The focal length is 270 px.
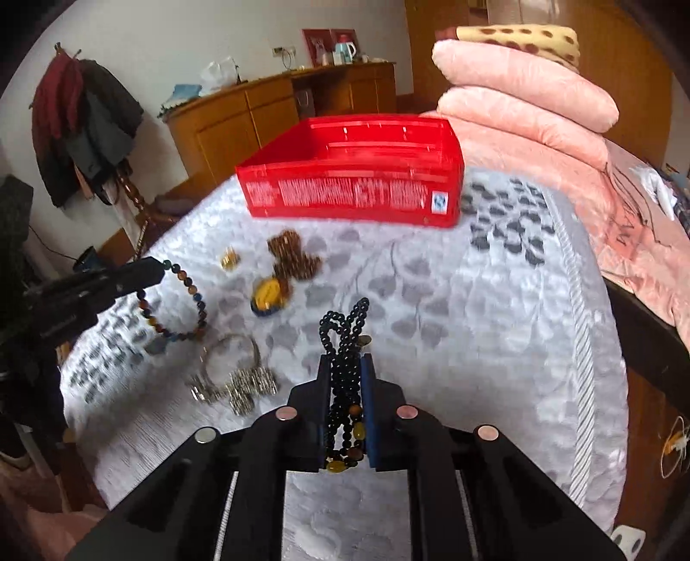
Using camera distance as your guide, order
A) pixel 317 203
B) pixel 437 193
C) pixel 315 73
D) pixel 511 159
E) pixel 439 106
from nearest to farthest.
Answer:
pixel 437 193, pixel 317 203, pixel 511 159, pixel 439 106, pixel 315 73

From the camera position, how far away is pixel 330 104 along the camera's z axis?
1.936m

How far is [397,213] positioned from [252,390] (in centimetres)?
20.4

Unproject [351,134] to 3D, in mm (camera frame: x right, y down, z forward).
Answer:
(11, -273, 397)

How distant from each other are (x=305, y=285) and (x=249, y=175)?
148 mm

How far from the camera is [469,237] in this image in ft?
0.778

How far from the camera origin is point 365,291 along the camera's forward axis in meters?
0.210

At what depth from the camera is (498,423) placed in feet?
0.418

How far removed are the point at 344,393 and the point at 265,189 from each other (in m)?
0.240

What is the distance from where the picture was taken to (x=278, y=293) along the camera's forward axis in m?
0.208

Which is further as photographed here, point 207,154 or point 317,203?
point 207,154

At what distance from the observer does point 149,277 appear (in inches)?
5.79

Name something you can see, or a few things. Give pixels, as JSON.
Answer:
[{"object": "black bead necklace", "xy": [345, 341]}, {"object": "silver bracelet", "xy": [235, 380]}]

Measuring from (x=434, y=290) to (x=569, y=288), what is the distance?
0.449 feet

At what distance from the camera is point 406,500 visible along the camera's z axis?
0.109 m

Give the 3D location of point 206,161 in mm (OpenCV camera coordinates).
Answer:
(-812, -781, 1264)

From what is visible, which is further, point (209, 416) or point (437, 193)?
point (437, 193)

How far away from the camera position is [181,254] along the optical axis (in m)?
0.284
